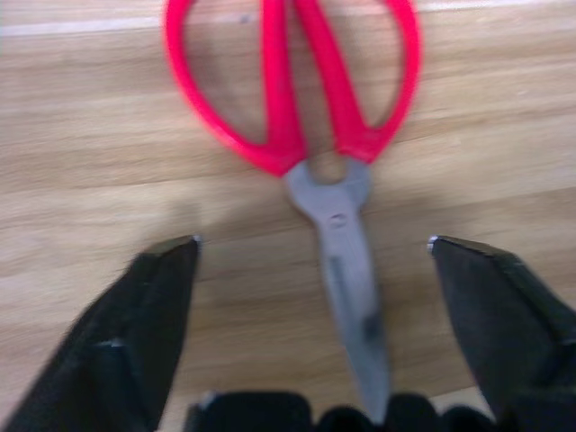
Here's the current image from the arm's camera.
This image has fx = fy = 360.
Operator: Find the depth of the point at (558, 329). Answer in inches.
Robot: 2.4
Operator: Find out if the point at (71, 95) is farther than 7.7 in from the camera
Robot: No
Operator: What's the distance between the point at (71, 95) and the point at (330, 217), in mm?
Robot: 96
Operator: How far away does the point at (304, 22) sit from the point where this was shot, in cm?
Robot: 12.4
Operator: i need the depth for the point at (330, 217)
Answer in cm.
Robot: 11.1
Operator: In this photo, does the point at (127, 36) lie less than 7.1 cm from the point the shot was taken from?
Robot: No
